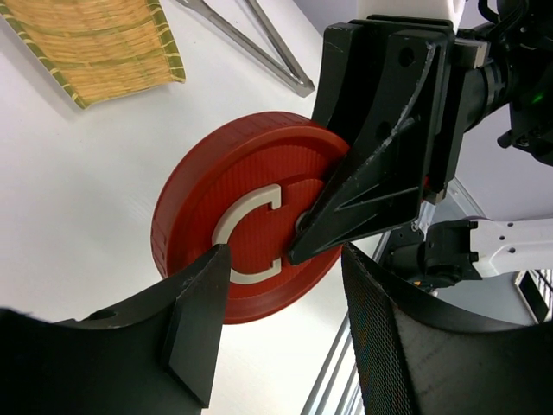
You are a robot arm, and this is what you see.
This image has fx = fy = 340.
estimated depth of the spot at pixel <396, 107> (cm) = 15
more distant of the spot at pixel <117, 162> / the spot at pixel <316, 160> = spot at pixel <117, 162>
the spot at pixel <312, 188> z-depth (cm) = 17
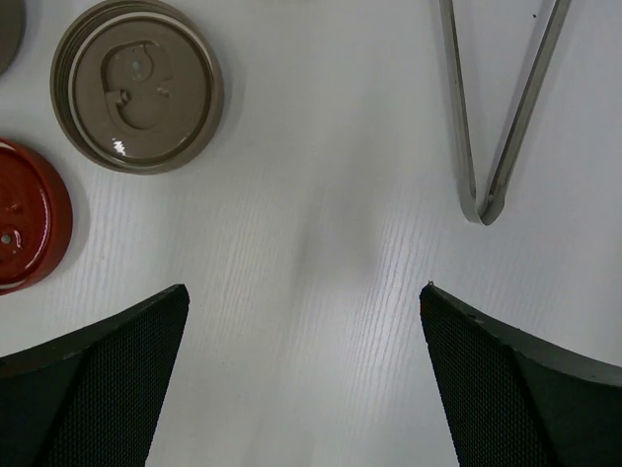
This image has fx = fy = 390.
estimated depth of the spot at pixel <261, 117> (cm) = 27
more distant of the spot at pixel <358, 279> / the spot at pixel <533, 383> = spot at pixel <358, 279>
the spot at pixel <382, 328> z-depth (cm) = 28
